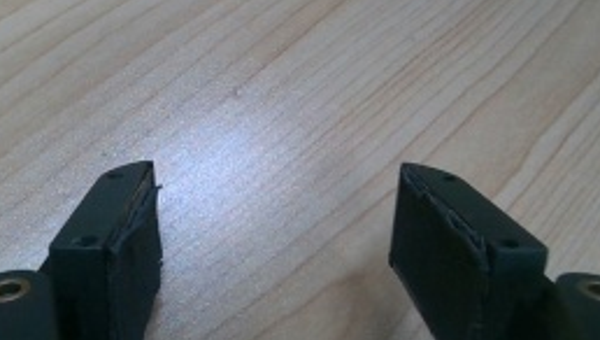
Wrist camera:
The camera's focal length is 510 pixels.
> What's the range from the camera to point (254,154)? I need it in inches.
4.9 inches.
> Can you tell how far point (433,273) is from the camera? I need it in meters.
0.089 meters.
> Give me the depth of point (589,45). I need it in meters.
0.171 meters.
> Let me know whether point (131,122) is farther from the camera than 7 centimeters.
Yes.
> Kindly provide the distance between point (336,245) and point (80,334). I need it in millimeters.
64 millimeters.
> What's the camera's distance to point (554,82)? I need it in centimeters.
16.0 centimeters.
